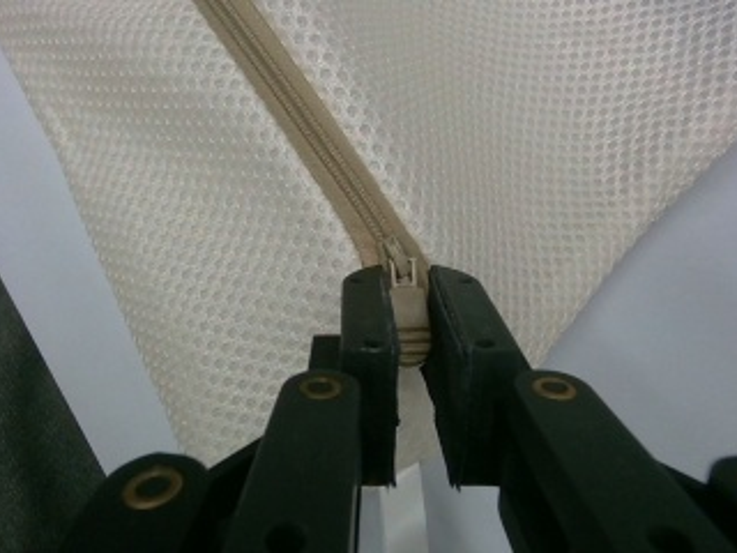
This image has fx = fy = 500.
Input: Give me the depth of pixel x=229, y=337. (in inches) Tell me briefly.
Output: Pixel x=229, y=337 appears at a camera distance of 4.7 inches.
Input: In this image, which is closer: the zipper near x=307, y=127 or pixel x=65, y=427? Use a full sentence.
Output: Comparing how far the zipper near x=307, y=127 and pixel x=65, y=427 are from the camera, the nearer is the zipper near x=307, y=127.
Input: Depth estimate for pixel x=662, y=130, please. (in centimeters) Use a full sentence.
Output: From the viewpoint of this photo, pixel x=662, y=130 is 16.1 centimeters away.
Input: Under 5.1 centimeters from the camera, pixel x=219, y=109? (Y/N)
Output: N
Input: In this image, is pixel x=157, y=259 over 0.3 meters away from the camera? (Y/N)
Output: N
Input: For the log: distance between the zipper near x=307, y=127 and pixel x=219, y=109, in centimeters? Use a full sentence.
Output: The estimated distance from pixel x=219, y=109 to the zipper near x=307, y=127 is 2.2 centimeters.
